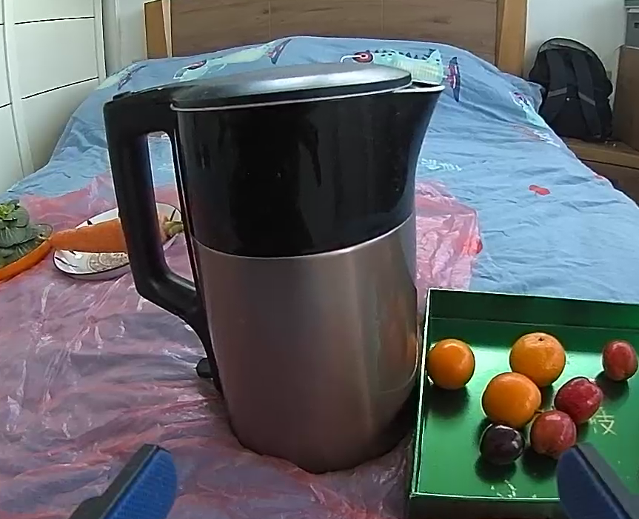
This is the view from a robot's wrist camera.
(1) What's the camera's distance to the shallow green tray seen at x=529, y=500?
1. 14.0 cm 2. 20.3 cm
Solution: 2
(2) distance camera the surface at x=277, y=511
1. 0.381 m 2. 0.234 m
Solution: 2
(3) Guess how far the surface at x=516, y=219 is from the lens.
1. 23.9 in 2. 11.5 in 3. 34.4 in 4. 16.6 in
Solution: 1
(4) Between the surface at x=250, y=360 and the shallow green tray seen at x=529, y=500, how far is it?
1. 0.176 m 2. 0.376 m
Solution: 1
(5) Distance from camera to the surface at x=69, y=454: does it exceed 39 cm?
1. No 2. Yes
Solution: 1
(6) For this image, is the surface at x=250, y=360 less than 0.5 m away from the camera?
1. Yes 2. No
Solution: 1
